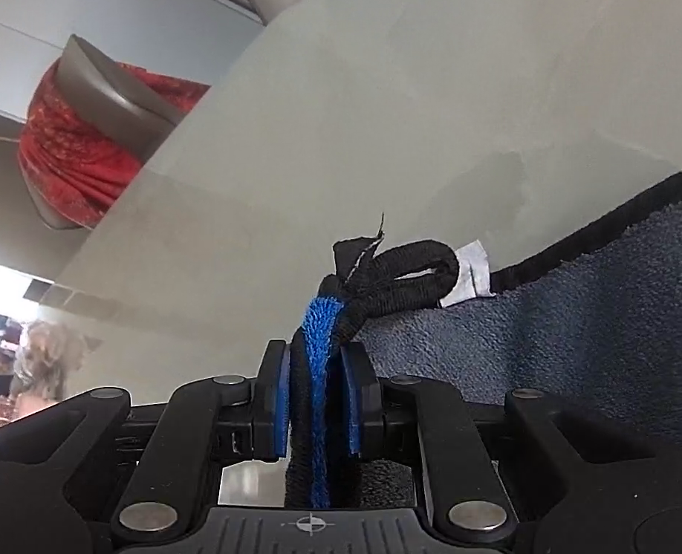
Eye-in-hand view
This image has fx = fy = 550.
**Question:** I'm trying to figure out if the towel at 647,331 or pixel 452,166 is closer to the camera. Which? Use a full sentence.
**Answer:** Of the towel at 647,331 and pixel 452,166, the one in front from the camera's view is the towel at 647,331.

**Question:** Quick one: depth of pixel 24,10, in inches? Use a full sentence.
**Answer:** In this image, the depth of pixel 24,10 is roughly 45.5 in.

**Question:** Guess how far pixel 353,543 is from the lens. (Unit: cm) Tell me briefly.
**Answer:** The range from the camera to pixel 353,543 is 5.8 cm.

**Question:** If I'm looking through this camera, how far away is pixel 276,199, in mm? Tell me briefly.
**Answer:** The camera sees pixel 276,199 at a depth of 365 mm.

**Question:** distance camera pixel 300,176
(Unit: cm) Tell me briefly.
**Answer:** The camera is separated from pixel 300,176 by 34.8 cm.

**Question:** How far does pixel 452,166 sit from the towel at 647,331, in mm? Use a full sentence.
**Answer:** Going straight from the towel at 647,331 to pixel 452,166 covers 137 mm.

